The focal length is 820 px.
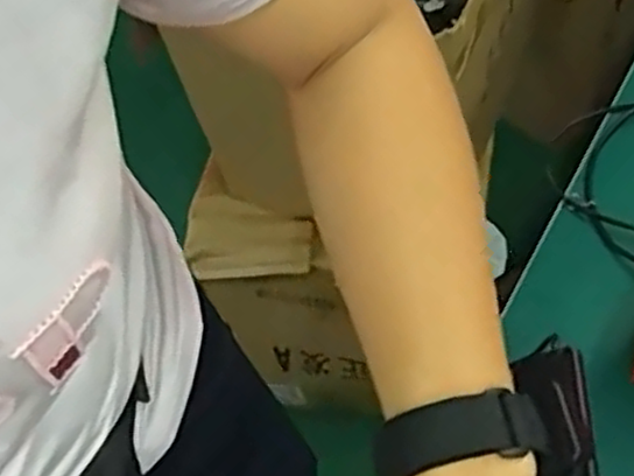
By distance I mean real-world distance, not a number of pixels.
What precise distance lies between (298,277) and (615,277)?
603 mm

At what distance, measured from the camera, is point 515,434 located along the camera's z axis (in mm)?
313

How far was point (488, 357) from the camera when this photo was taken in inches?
12.89

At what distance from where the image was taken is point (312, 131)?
37.8 cm

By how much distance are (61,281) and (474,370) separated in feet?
0.53

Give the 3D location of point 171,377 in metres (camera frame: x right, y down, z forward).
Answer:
(-0.081, 0.078, 0.482)

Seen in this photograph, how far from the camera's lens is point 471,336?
328mm

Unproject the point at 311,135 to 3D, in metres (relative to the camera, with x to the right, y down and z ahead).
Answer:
(-0.002, -0.047, 0.380)

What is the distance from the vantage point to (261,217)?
1.24m

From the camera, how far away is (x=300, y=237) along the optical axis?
122.4 centimetres

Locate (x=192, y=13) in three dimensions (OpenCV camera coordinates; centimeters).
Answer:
(-4.5, -8.2, 30.4)

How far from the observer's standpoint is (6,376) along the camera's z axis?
24.0cm

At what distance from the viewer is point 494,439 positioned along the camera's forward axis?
31.1cm

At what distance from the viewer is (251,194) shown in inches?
51.76
